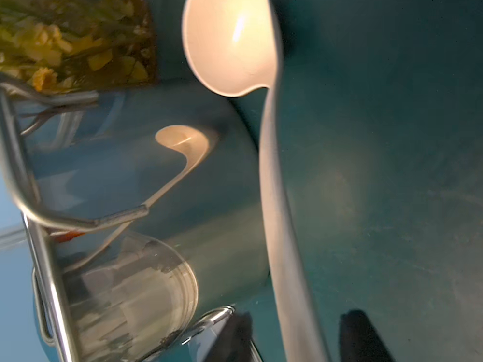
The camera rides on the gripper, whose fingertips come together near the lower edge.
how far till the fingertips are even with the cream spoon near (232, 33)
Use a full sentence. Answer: The remaining forward travel before the fingers are even with the cream spoon near (232, 33) is 19.9 cm.
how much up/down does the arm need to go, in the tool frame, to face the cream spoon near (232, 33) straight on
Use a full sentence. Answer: In the gripper frame, the vertical correction needed to align with the cream spoon near (232, 33) is 5.4 cm up.
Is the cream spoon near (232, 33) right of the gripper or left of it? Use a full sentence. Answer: With the gripper as reference, the cream spoon near (232, 33) sits to the left.
